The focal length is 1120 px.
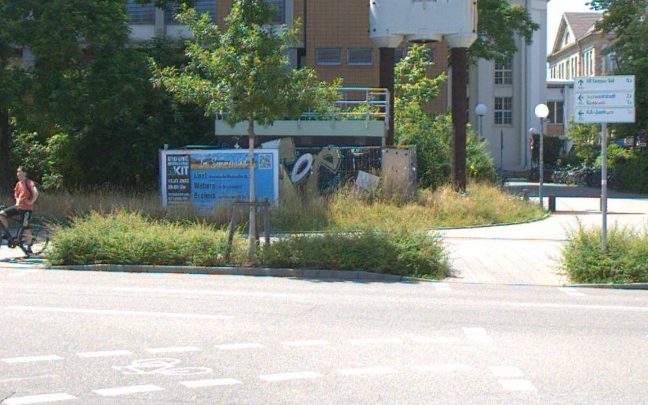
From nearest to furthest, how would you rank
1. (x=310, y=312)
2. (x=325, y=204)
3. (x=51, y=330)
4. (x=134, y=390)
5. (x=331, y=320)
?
(x=134, y=390) → (x=51, y=330) → (x=331, y=320) → (x=310, y=312) → (x=325, y=204)

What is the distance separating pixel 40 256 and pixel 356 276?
764 cm

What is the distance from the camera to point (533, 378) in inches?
370

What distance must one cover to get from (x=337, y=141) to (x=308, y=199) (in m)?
2.50

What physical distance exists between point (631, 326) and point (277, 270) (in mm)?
8142

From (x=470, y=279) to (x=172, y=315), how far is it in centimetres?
711

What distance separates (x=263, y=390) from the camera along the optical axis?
876cm

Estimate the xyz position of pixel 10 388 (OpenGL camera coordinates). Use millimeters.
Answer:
(-2450, -1388, -8759)

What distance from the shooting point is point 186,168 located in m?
30.8

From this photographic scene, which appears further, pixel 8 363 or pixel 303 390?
pixel 8 363

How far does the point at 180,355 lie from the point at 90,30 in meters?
22.6

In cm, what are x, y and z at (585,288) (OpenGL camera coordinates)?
(426, -133, -1833)

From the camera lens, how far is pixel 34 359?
10220 millimetres

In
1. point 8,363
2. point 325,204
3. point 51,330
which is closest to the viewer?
point 8,363

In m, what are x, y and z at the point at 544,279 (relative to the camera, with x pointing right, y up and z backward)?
(3.79, -1.27, -19.32)

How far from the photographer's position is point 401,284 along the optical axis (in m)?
18.5

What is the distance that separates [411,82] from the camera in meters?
47.5

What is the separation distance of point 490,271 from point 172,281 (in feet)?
18.9

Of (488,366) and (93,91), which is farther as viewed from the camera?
(93,91)

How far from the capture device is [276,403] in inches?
322

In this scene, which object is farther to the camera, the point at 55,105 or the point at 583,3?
the point at 583,3

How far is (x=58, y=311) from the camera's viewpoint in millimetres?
14365

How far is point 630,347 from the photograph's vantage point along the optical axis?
11.4 meters
